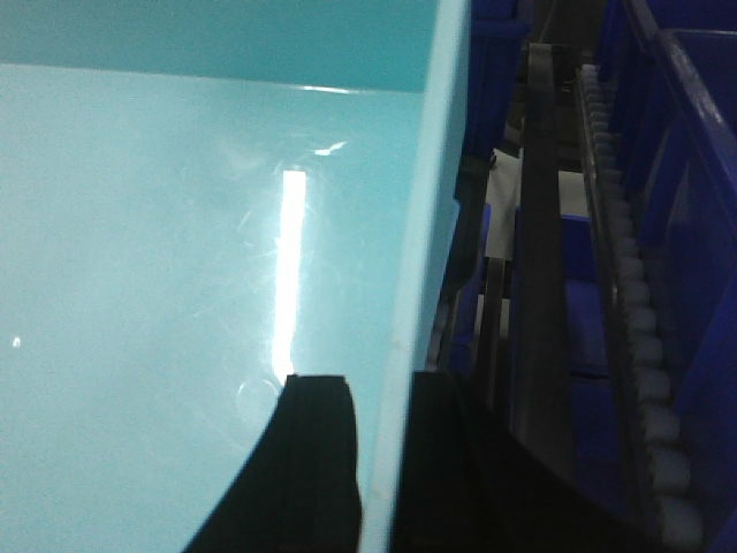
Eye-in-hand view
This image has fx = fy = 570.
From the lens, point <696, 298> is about 429 mm away.
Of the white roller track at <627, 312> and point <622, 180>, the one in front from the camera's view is the white roller track at <627, 312>.
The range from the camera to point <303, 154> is 213 mm.
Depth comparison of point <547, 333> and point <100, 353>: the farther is point <547, 333>.
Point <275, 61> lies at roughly 213 mm from the camera.
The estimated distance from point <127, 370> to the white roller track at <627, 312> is 427 mm.
